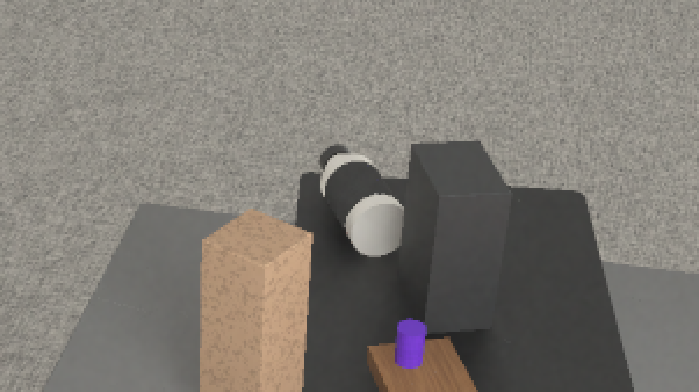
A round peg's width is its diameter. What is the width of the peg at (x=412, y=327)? 2.1 centimetres
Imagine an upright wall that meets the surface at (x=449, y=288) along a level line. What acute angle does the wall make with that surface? 0 degrees
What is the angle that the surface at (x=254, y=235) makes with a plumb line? 90 degrees
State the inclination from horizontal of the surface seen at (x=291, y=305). 90 degrees
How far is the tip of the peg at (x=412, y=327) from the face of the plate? 2.9 centimetres
